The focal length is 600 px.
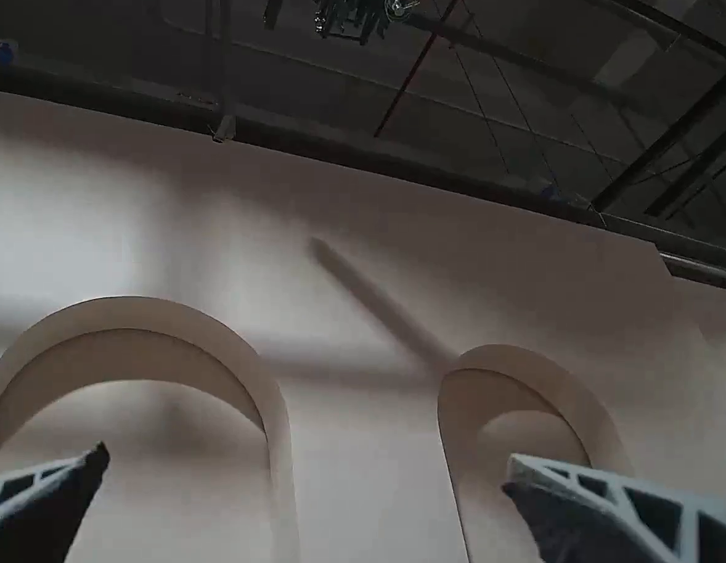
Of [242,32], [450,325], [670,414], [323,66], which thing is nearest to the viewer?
[450,325]

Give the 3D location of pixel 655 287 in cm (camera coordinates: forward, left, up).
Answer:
(297.1, -145.4, -2.4)

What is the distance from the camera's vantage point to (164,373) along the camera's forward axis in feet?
5.88

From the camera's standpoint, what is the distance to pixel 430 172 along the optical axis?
2.73 meters

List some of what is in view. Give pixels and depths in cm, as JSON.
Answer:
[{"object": "wall", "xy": [304, 459], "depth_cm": 160.6}]

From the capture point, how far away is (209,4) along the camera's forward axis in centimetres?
350.7

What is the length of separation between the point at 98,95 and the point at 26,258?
800 millimetres

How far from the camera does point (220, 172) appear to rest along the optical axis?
7.103ft

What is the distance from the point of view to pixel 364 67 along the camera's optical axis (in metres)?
4.23

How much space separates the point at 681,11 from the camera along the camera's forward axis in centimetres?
422.9

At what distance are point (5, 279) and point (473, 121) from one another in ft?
12.65

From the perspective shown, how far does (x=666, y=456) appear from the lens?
224.0 cm

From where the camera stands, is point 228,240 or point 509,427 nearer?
point 228,240

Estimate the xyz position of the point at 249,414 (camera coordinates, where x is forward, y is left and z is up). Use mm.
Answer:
(1828, 349, -411)

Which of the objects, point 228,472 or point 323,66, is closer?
point 228,472

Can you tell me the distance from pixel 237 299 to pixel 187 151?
670 mm

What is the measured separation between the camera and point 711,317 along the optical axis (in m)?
3.47

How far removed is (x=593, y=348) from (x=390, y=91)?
2680 millimetres
